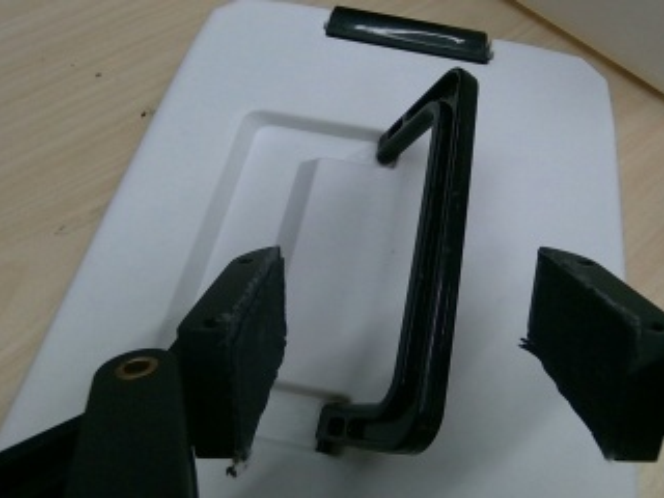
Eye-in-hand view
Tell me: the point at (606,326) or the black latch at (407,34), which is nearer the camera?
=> The point at (606,326).
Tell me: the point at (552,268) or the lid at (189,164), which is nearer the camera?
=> The point at (552,268).
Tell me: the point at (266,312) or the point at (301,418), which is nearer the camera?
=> The point at (266,312).
